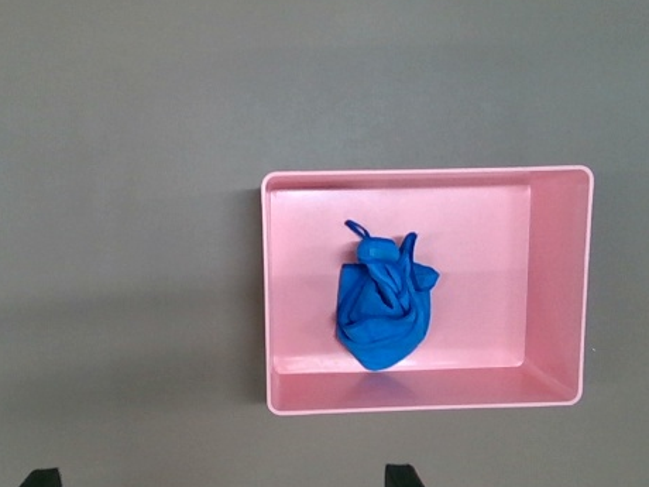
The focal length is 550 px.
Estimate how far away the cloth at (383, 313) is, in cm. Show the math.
Actual size ≈ 15.2 cm
Opposite edges: (376, 369), (393, 241)
Size in the image = sqrt((393 - 376)^2 + (369 - 241)^2) = 129 px
Distance = focal length * actual size / size in the image = 550 * 15.2 / 129 = 64.8 cm
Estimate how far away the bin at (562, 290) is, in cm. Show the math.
Actual size ≈ 33.4 cm
Opposite edges: (264, 293), (586, 287)
Size in the image = sqrt((586 - 264)^2 + (293 - 287)^2) = 322 px
Distance = focal length * actual size / size in the image = 550 * 33.4 / 322 = 57.0 cm
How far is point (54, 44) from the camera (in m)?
0.59
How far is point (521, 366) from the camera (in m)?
0.65
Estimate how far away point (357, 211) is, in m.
0.62
